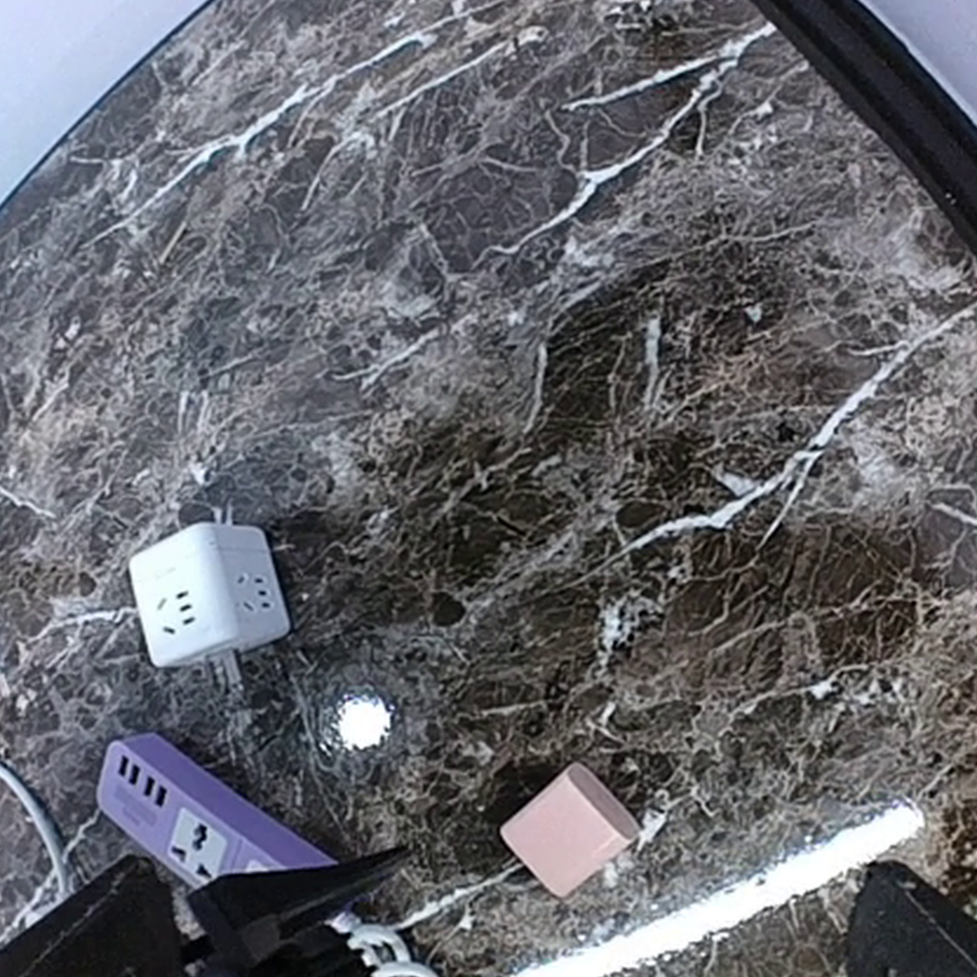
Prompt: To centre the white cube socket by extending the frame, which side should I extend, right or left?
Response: left

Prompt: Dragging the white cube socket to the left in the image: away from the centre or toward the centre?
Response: away from the centre

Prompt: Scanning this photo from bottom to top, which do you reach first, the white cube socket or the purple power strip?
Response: the purple power strip

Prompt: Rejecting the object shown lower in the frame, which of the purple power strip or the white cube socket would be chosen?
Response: the white cube socket

